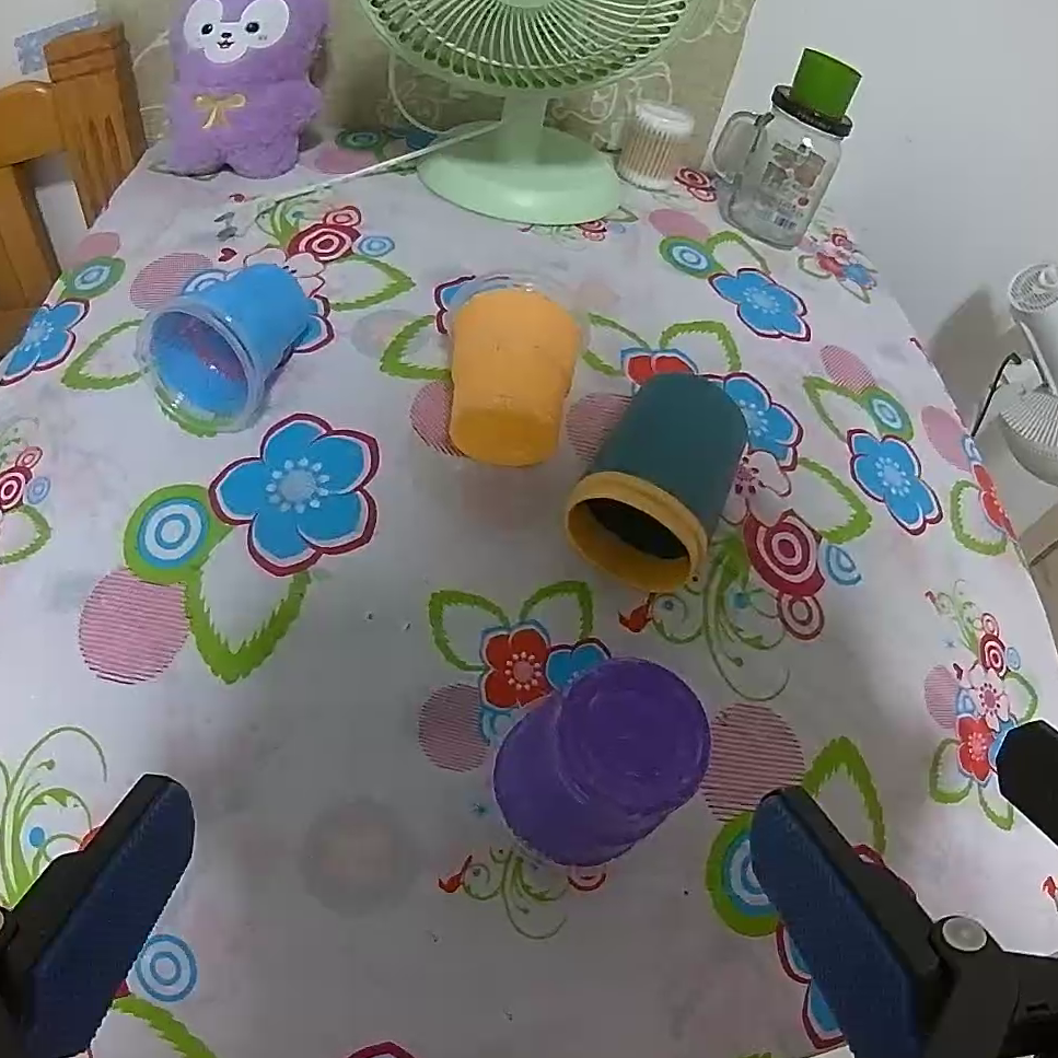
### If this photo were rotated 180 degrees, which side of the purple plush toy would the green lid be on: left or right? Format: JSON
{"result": "left"}

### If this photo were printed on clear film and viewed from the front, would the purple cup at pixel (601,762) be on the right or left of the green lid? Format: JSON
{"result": "left"}

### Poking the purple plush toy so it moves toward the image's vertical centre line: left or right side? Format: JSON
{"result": "left"}

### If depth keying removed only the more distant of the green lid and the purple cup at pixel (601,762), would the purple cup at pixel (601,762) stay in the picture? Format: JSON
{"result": "yes"}

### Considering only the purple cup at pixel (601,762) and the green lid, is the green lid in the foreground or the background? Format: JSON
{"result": "the background"}

